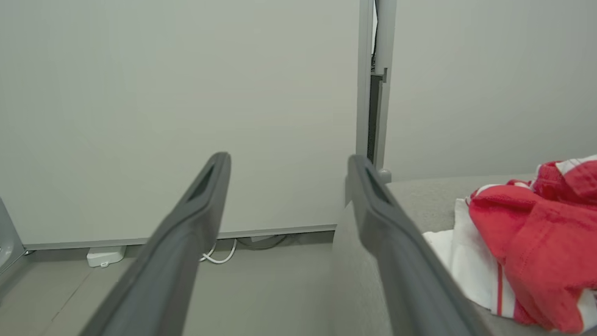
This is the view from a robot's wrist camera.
What distance separates the point at (157, 118) from the camera?
A: 68.7cm
B: 111.4cm
-> A
ok so the point at (487, 154) and the point at (114, 116), which one is further away from the camera in this shot
A: the point at (487, 154)
B: the point at (114, 116)
-> A
Compute the depth of the point at (499, 216) in camera coordinates.
A: 48.3cm
B: 29.4cm
-> B
